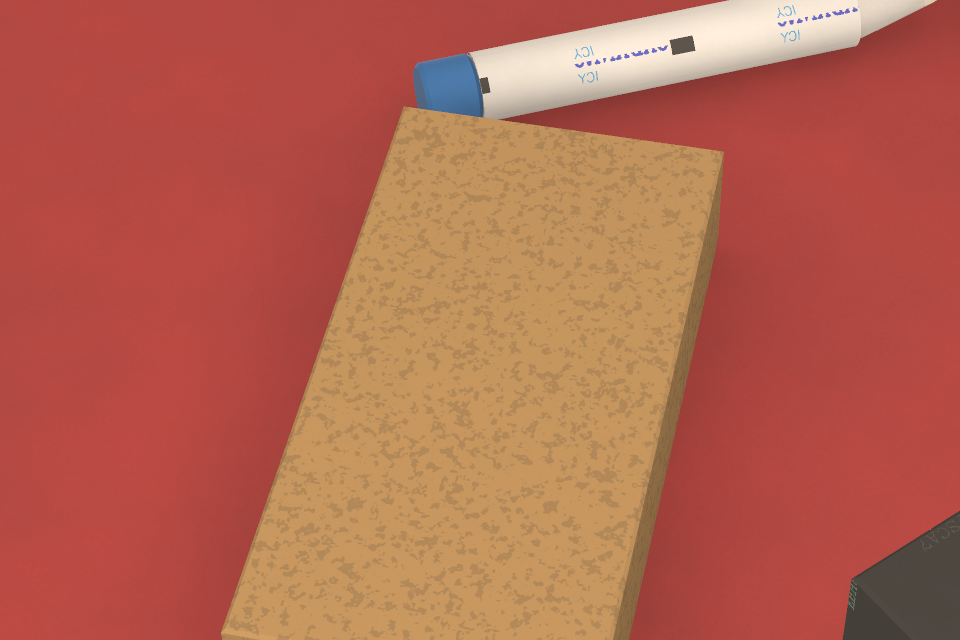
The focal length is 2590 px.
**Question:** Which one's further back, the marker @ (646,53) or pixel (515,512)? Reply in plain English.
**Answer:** My answer is the marker @ (646,53).

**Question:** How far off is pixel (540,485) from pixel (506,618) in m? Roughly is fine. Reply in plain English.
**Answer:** Straight line: 0.03m.

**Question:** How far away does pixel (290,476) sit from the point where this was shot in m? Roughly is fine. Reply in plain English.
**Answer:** 0.52m, roughly.

